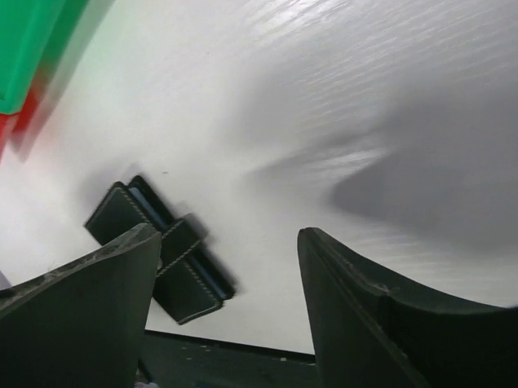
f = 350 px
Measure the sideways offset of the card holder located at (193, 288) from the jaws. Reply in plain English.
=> Approximately 23 mm to the left.
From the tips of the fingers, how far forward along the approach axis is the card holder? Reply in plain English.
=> Roughly 17 mm.
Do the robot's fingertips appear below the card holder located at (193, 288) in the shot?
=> No.
